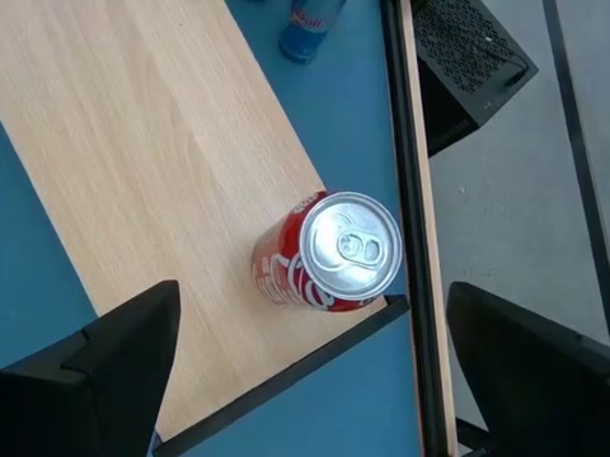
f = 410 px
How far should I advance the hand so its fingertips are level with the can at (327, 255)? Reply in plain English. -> 8.6 centimetres ahead.
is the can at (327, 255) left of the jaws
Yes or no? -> No.
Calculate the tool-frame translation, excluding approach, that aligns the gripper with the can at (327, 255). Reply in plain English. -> Move 1.3 centimetres to the right and 2.5 centimetres down.
